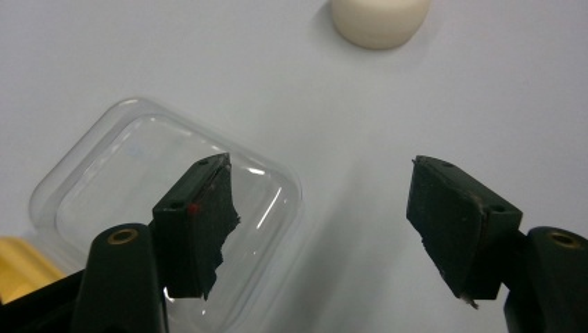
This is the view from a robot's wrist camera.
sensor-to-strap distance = not in frame
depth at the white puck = 7 inches
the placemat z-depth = not in frame
